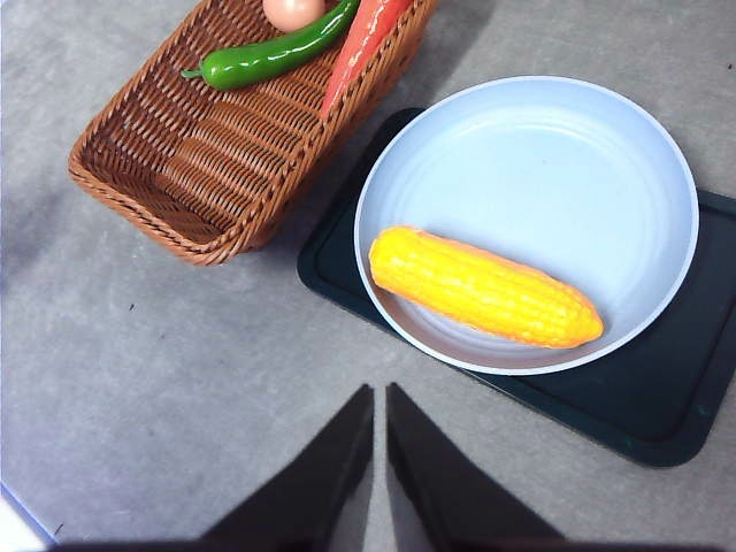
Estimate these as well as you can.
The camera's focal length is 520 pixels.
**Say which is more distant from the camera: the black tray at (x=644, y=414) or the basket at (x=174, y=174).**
The basket.

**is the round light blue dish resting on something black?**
yes, it's sitting on a flat black tray.

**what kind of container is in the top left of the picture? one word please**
basket

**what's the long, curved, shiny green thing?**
a green chili pepper

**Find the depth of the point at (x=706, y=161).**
About 320 mm.

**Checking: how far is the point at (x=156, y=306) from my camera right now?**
About 395 mm.

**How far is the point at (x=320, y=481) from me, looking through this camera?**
About 78 mm.

